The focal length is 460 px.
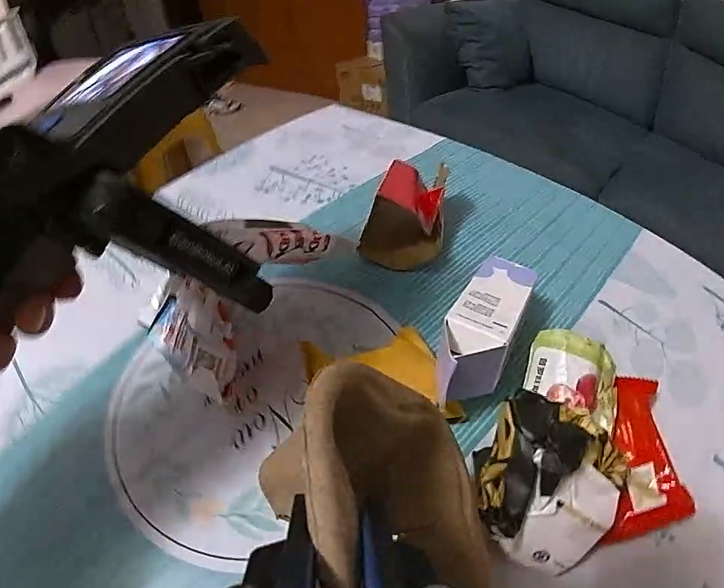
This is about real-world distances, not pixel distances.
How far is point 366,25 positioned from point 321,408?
6.907 feet

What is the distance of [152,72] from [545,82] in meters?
1.585

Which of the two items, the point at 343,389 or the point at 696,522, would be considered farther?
the point at 696,522

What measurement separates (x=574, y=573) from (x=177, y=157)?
1.622 meters

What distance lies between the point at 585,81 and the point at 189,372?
1562 mm

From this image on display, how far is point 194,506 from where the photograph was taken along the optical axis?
20.8cm

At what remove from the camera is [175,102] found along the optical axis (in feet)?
0.466

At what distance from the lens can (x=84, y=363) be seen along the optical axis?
0.935 ft

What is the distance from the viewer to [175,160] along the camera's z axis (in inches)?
58.07

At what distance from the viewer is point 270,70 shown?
242.6 cm

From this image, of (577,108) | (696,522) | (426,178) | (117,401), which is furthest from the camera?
(577,108)

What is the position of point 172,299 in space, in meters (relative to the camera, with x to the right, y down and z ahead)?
(-0.105, 0.000, 0.240)

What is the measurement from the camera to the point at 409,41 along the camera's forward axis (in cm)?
115.9

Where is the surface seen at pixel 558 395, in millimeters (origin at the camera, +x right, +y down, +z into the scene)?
(98, 46, 207)

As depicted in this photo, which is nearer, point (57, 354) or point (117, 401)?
point (117, 401)

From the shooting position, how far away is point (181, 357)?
0.774 feet

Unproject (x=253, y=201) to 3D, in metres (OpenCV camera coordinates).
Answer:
(-0.098, -0.087, 0.407)

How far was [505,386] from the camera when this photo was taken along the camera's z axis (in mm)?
250

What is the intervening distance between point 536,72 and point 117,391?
5.247ft

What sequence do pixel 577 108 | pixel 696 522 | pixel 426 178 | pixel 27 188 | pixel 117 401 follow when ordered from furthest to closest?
pixel 577 108, pixel 426 178, pixel 117 401, pixel 696 522, pixel 27 188

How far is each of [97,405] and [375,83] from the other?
1.775 m

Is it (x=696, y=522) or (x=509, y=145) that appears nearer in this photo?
(x=696, y=522)

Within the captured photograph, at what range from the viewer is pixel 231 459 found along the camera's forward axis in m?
0.227
